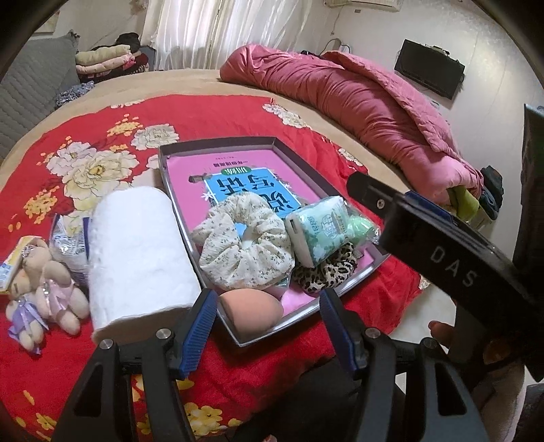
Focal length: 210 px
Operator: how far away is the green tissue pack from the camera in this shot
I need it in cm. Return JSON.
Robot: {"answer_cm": 19.2}
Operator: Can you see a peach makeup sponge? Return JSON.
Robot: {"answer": true}
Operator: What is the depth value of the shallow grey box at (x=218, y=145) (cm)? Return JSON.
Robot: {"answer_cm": 33.1}
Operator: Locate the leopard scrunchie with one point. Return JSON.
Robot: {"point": [326, 272]}
